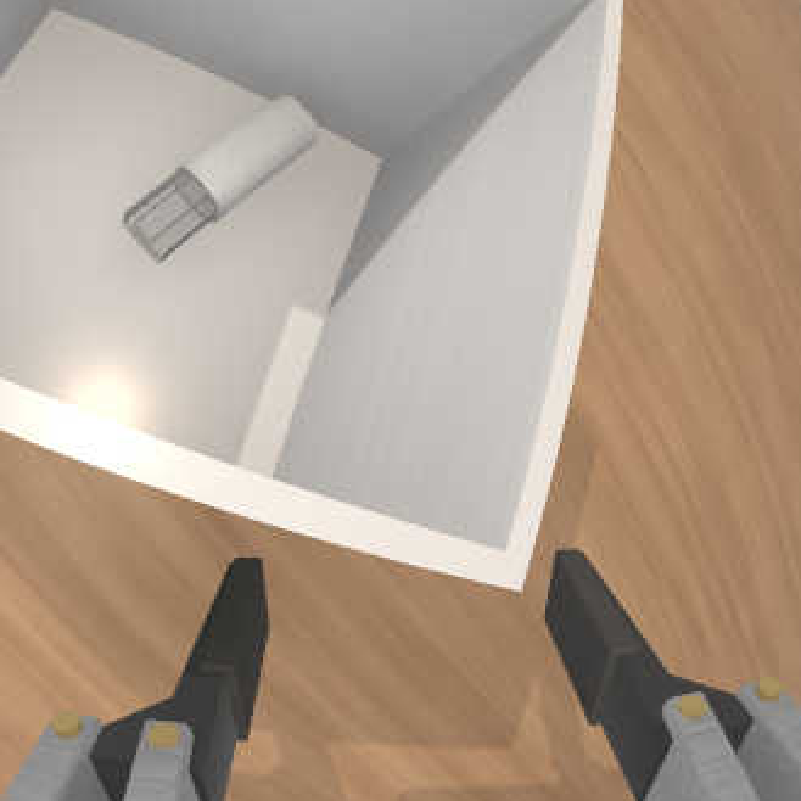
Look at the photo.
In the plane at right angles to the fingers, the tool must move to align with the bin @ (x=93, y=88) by 70 mm left and 109 mm up.
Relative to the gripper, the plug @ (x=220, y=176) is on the left.
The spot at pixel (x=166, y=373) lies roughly 68 mm from the fingertips.
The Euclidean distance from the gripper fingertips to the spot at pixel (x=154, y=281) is 84 mm.
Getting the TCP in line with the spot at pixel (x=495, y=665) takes 27 mm right and 43 mm down.
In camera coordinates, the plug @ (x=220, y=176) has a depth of 108 mm.
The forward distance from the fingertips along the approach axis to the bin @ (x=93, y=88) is 25 mm.
